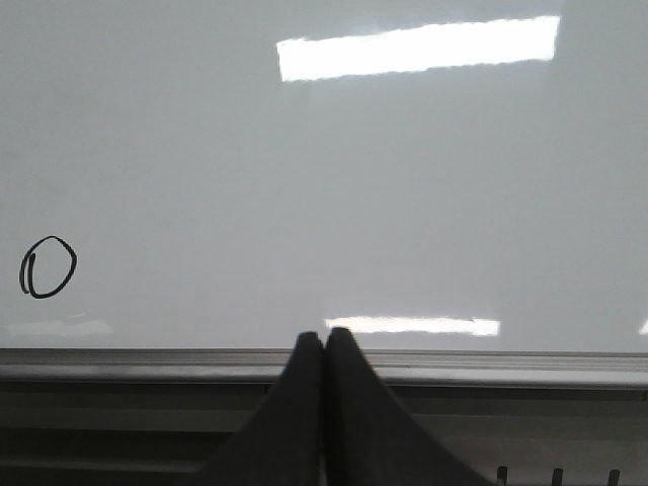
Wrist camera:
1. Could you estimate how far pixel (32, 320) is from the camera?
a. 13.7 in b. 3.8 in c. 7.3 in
a
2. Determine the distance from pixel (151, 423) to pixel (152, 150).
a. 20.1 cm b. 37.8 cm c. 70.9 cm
a
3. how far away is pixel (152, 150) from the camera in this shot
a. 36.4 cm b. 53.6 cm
a
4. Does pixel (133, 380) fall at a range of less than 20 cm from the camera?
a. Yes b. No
b
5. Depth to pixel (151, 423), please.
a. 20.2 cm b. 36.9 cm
b
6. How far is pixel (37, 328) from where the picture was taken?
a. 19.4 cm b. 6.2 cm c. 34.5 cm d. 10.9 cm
c
